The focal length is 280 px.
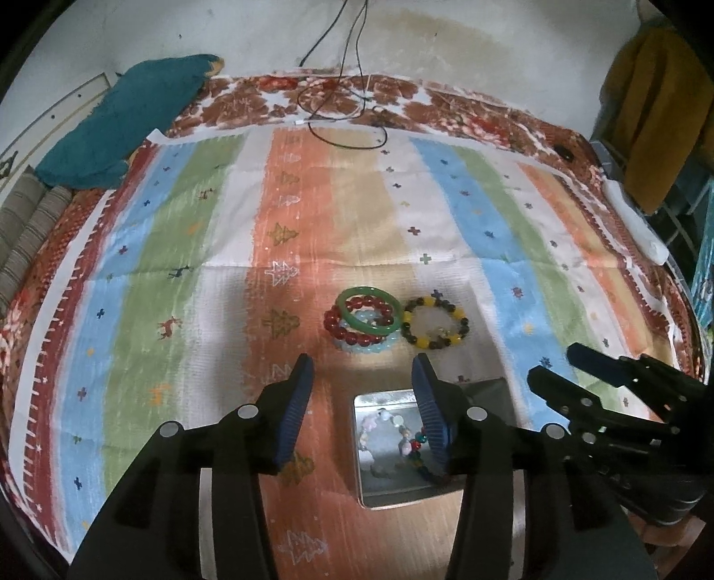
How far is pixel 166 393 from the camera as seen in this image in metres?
0.216

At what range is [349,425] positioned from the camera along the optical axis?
0.237 meters

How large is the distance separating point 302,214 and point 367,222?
0.096 metres

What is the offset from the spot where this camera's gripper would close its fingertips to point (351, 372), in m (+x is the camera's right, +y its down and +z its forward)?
(-0.010, 0.044, 0.140)

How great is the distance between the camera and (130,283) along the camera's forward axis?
10.86 inches

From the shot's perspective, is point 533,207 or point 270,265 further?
point 533,207

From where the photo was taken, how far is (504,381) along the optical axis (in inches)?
8.38

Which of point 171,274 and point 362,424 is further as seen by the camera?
point 171,274

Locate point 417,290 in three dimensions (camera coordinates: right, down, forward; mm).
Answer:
(70, -5, 339)

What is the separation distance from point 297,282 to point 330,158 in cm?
28.9

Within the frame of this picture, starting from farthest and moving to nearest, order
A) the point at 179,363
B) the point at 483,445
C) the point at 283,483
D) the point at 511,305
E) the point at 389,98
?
the point at 389,98 > the point at 511,305 > the point at 179,363 > the point at 283,483 > the point at 483,445

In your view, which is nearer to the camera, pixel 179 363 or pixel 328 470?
pixel 328 470

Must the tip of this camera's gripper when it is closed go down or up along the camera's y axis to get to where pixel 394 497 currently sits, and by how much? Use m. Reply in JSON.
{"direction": "down", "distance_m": 0.135}

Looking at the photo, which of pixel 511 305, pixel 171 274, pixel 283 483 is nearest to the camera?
pixel 283 483

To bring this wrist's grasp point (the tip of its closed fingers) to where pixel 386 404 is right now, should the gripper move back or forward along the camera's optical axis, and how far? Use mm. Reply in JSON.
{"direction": "forward", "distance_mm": 108}

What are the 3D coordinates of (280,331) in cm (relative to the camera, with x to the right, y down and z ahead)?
(-8.5, 3.9, 27.9)

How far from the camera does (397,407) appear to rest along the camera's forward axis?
24.9 centimetres

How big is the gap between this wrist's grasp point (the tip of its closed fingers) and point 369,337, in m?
0.149

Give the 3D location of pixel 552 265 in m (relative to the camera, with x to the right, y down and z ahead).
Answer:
(0.352, -0.053, 0.418)

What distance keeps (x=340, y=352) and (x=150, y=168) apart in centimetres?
56.3

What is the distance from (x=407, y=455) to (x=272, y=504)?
0.440 ft

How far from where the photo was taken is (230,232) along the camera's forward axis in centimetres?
34.3

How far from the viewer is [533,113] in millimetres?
802

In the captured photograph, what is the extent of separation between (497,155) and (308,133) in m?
0.521

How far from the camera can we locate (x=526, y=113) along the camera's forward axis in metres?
0.799

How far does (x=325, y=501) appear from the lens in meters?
0.191

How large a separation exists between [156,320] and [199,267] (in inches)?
3.48
